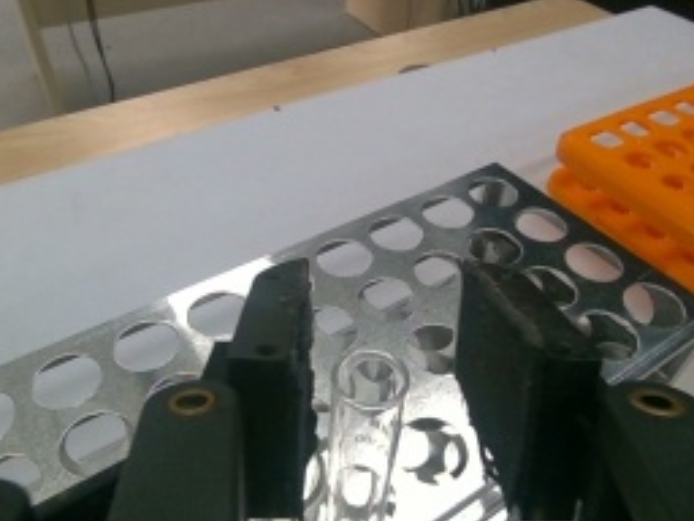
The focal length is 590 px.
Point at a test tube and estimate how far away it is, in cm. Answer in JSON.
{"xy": [370, 375], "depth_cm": 16.4}
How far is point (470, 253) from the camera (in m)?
0.200
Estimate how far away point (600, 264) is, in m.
0.199
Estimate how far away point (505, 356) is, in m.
0.088
